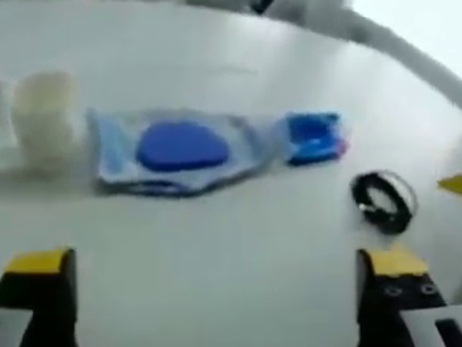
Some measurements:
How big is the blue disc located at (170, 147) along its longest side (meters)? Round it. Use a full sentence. From one end to the other, the blue disc located at (170, 147) is roughly 0.11 m.
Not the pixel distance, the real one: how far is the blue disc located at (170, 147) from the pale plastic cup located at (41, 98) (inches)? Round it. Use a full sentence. Measured in 3D, the distance from the blue disc located at (170, 147) to the pale plastic cup located at (41, 98) is 6 in.
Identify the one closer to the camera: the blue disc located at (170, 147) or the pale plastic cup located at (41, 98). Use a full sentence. Of the two, the blue disc located at (170, 147) and the pale plastic cup located at (41, 98), the one nearest the camera is the pale plastic cup.
